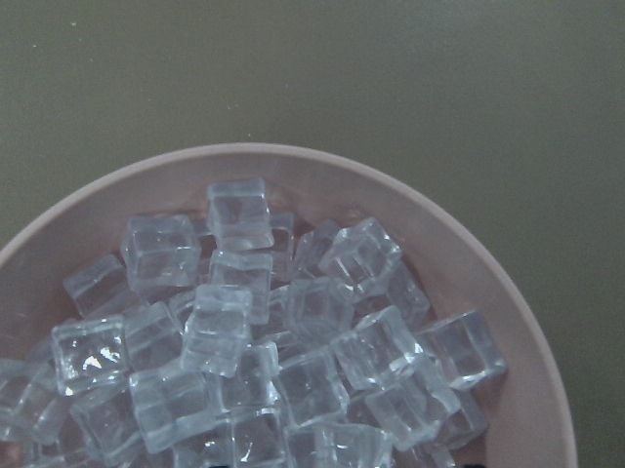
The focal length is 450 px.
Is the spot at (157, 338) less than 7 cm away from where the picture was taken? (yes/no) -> No
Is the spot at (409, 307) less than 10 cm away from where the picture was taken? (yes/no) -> No
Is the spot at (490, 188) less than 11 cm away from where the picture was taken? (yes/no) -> No
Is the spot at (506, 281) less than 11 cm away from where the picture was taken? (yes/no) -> No
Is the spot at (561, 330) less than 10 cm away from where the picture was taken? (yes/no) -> No
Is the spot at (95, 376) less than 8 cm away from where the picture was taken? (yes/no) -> No
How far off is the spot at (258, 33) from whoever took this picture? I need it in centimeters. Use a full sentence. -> Looking through the camera, the spot at (258, 33) is about 26.0 cm away.
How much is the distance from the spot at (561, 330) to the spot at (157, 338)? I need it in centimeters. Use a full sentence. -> The segment joining the spot at (561, 330) and the spot at (157, 338) has a length of 20.2 cm.
